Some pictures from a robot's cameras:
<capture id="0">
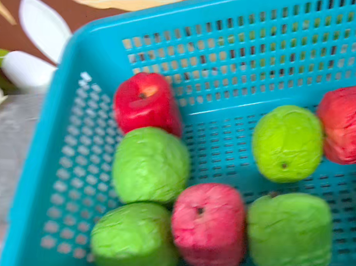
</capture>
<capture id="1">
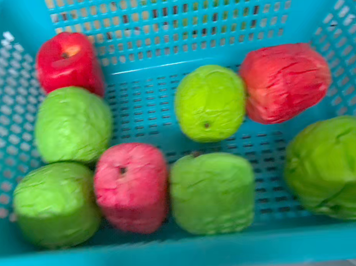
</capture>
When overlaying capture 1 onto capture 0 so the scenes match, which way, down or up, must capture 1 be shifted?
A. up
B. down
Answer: B
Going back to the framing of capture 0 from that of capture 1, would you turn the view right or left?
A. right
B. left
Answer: B
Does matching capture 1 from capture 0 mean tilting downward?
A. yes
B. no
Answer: A
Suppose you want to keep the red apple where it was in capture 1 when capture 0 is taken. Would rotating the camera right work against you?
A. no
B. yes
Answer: A
